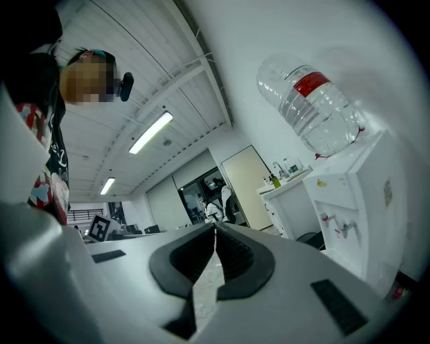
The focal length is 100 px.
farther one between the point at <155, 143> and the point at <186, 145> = the point at <186, 145>
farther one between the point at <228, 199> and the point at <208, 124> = the point at <208, 124>
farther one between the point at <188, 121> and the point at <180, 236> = the point at <188, 121>
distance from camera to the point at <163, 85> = 1.29 meters
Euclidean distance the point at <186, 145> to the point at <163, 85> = 1.90 meters
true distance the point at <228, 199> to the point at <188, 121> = 2.05 meters
